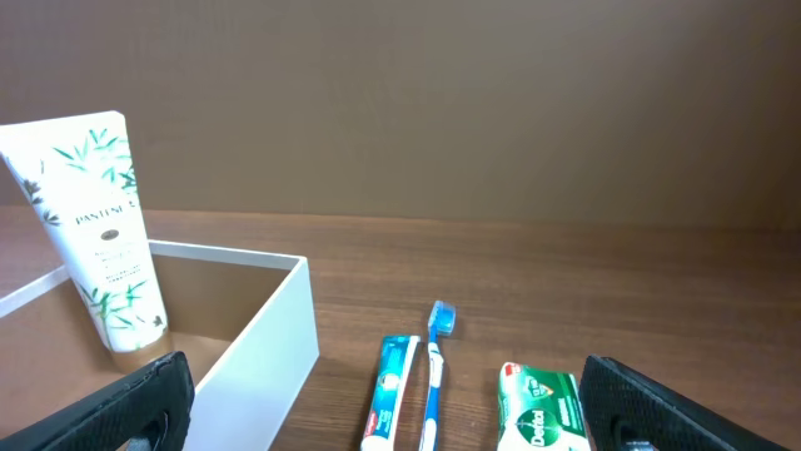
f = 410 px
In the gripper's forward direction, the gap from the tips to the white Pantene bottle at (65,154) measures 19.7 cm.
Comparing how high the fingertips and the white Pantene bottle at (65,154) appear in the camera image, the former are lower.
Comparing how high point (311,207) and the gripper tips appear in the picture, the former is higher.
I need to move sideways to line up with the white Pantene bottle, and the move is 22.8 cm to the left.
